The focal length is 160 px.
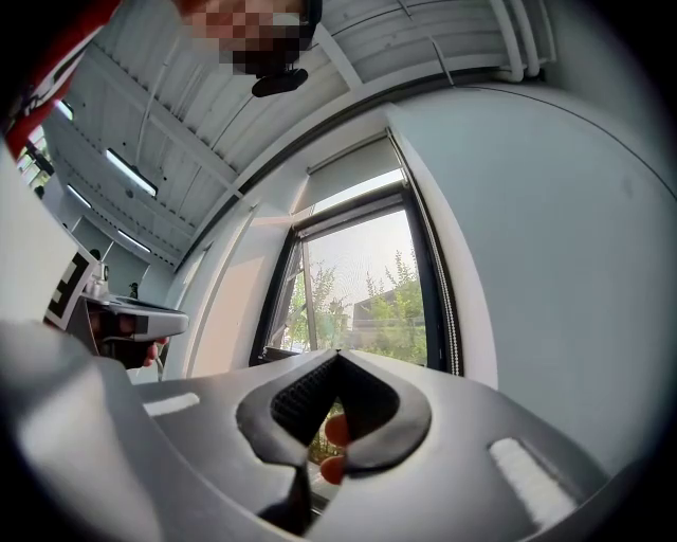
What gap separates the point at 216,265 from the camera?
1.277 metres

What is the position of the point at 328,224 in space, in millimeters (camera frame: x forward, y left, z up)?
(895, 53, 273)

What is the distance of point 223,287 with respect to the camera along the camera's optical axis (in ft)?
1.845

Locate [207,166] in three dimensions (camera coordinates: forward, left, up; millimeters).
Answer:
(1299, 1443, 1179)

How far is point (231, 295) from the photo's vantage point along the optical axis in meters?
0.586

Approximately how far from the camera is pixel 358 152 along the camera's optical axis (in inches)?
39.46

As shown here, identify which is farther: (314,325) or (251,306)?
(314,325)

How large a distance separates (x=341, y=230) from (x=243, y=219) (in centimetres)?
131.2

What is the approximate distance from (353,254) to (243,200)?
5.081 ft

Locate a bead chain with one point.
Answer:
[449, 311]

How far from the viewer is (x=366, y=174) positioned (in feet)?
2.573

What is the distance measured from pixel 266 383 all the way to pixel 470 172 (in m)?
0.394

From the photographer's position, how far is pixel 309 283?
38.25 inches

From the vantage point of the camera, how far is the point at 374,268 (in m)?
0.793

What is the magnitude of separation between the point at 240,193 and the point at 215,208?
1.998 ft

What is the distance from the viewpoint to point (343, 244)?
899mm

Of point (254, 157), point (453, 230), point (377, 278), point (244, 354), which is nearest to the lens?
point (453, 230)

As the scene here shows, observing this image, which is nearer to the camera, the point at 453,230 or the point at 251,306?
the point at 453,230
